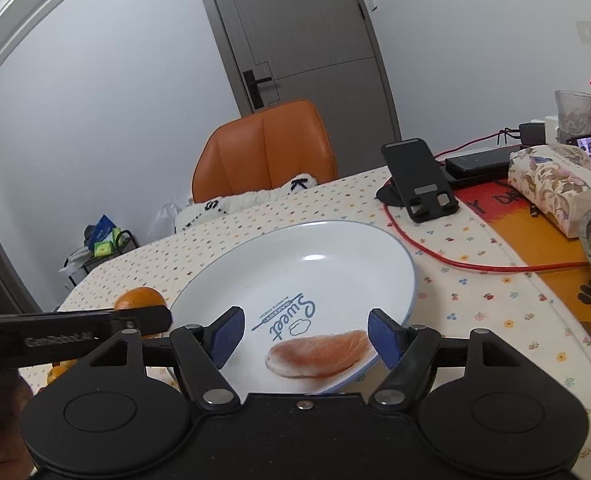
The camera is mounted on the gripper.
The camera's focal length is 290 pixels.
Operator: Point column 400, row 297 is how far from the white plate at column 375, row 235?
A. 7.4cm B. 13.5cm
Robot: A. 7.4cm
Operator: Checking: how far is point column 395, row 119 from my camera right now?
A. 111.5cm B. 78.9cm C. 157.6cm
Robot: C. 157.6cm
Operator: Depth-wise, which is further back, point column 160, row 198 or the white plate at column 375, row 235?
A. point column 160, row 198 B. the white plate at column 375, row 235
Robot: A. point column 160, row 198
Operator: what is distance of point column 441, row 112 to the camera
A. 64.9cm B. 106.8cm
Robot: B. 106.8cm
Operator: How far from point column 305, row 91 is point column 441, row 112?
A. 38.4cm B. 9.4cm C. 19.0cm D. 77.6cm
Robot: D. 77.6cm
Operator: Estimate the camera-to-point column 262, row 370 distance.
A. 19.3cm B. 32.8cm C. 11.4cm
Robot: A. 19.3cm
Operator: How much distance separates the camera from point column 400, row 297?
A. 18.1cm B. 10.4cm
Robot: A. 18.1cm
